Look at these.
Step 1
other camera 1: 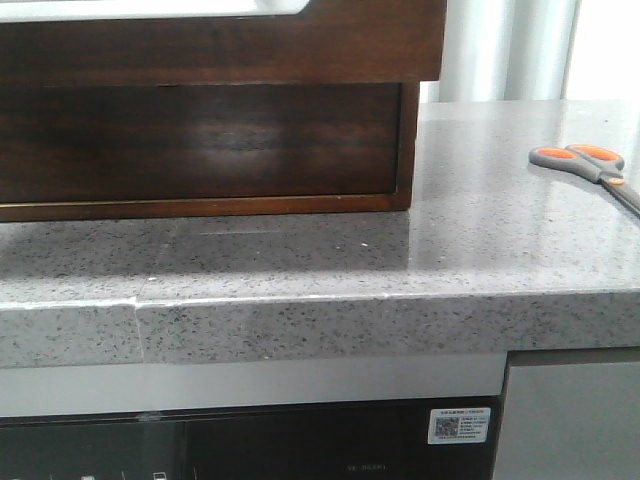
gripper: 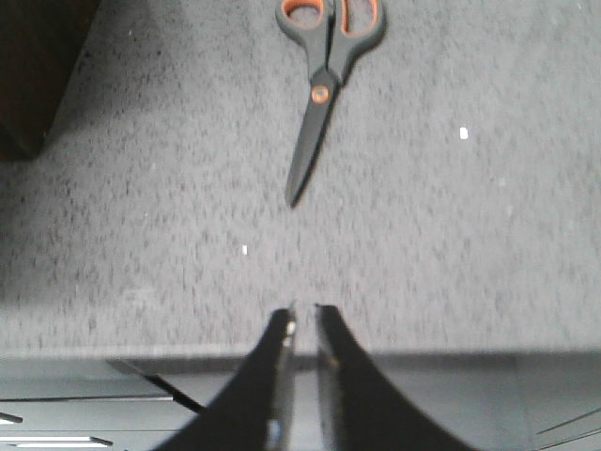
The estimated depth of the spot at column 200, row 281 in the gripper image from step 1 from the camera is 24.0 cm.
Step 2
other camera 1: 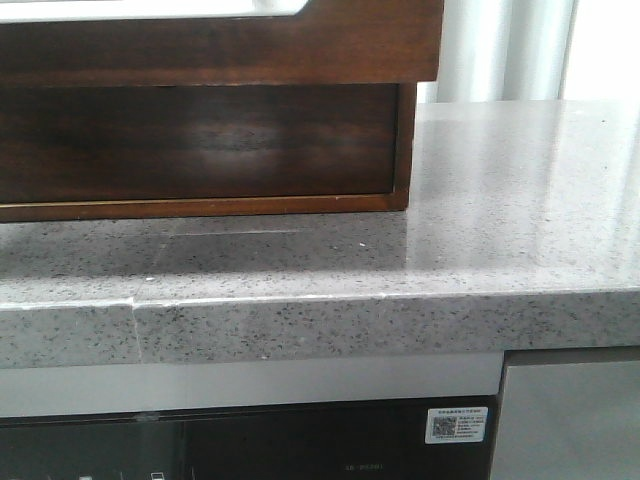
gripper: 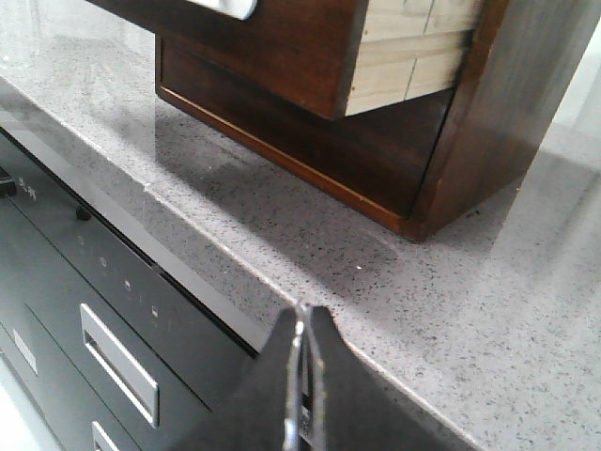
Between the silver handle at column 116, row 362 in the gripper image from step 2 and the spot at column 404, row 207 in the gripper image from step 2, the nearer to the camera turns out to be the spot at column 404, row 207 in the gripper image from step 2.
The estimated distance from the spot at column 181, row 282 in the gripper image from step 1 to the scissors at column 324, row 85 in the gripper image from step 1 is 15.1 cm.
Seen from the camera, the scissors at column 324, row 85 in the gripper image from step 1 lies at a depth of 29.5 cm.
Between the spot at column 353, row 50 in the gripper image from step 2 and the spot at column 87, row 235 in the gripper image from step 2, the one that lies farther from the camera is the spot at column 87, row 235 in the gripper image from step 2.
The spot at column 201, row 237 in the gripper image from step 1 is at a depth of 25.4 cm.
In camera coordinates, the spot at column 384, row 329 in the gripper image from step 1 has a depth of 21.8 cm.
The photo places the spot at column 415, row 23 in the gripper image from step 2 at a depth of 23.0 cm.
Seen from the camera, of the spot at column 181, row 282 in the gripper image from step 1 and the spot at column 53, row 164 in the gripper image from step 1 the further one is the spot at column 53, row 164 in the gripper image from step 1.
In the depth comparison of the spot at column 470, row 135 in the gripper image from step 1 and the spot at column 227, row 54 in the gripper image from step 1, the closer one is the spot at column 470, row 135 in the gripper image from step 1.
